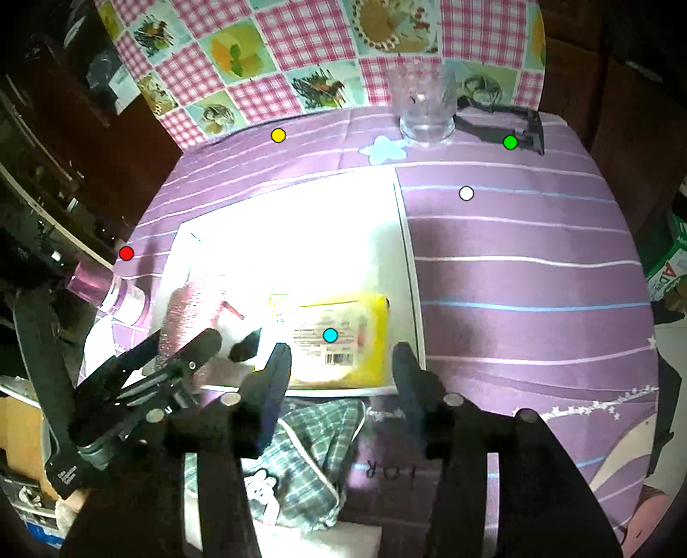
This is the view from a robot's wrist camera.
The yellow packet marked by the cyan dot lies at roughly eighteen centimetres from the camera.
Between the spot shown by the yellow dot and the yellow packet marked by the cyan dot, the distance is thirty-nine centimetres.
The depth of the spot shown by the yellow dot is forty-one centimetres.
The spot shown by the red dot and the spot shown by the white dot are sixty-one centimetres apart.
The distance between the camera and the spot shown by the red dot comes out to forty-two centimetres.
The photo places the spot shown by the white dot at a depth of twenty-four centimetres.
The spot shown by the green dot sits twenty-five centimetres from the camera.
